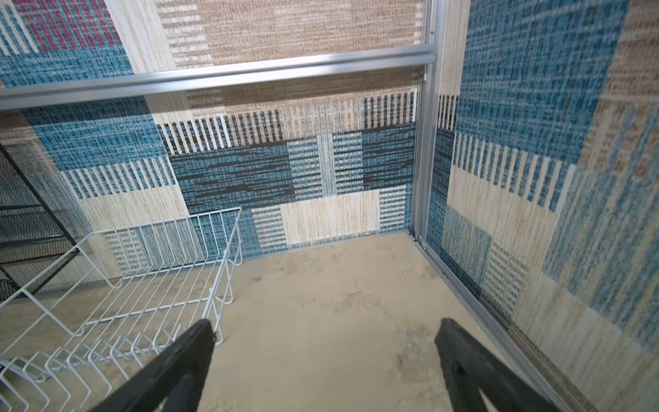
By my estimate, point (186, 54) is 42.3 centimeters from the camera.
Point (519, 308) lies at a distance from point (281, 335) of about 38.1 centimeters.
The nearer to the camera, of point (446, 278) and point (572, 187), is point (572, 187).
The distance between the lens and point (519, 308) is 36.2 centimeters.
The distance between the camera and point (469, 329) comes out to 36.1 centimeters.
Point (162, 191) appears at a camera distance of 51.9 centimeters.
